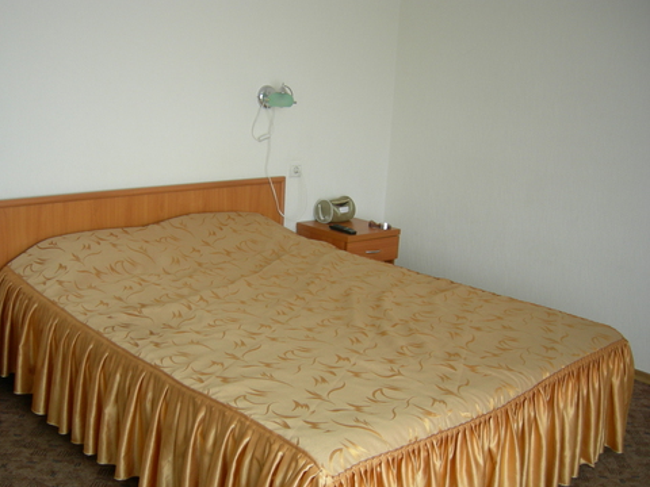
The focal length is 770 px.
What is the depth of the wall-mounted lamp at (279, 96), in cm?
420.7
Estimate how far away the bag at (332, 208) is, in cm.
457.2
